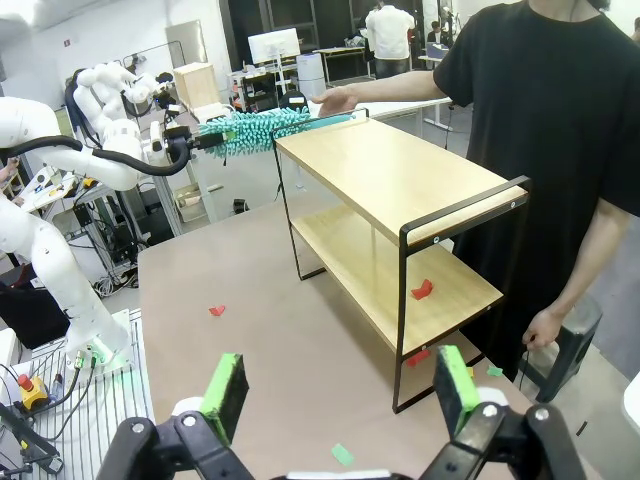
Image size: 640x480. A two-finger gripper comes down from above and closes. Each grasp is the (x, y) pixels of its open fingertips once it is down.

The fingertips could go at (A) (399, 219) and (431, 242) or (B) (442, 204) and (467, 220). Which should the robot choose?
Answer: B

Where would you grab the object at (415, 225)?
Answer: [[452, 199], [478, 216]]

